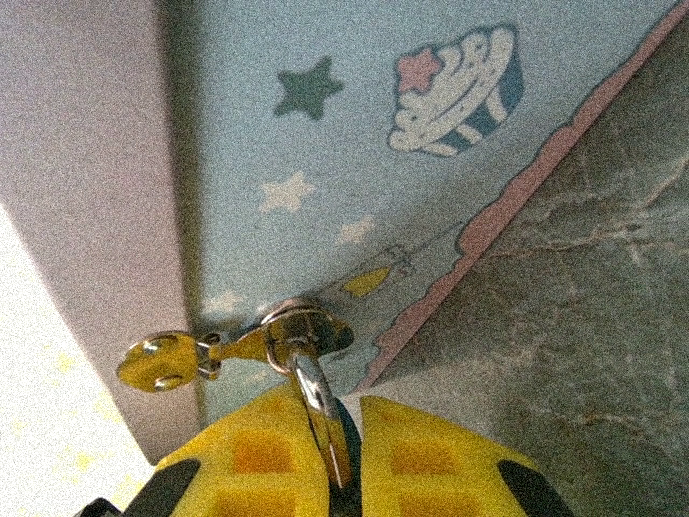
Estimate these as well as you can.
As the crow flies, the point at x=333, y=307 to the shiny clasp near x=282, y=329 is 1.3 centimeters.
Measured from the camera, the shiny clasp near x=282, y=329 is 7.0 centimeters away.
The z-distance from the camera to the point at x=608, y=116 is 6.0 centimeters.
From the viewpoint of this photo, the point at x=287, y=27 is 3.4 centimeters away.
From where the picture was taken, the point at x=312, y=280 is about 6.8 centimeters away.
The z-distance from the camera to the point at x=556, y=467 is 7.9 centimeters.
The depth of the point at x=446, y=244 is 7.5 centimeters.
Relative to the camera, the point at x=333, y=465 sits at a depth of 6.5 centimeters.
